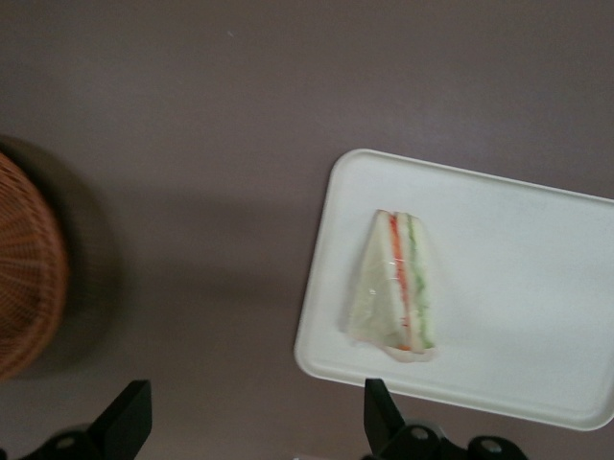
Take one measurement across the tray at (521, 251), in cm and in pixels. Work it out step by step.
Physical size ~ 27.0 cm
Opposite edges: (449, 403), (495, 176)
Size in the image = sqrt((495 - 449)**2 + (403 - 176)**2) = 232 px
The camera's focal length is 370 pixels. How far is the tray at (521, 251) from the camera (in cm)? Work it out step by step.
Distance from the camera = focal length * physical size / size in the image = 370 * 27.0 / 232 = 43.1 cm
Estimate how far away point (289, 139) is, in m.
0.397
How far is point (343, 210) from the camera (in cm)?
40.6
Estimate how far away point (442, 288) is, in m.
0.418
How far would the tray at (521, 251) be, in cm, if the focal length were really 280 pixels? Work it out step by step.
Distance from the camera = focal length * physical size / size in the image = 280 * 27.0 / 232 = 32.6 cm
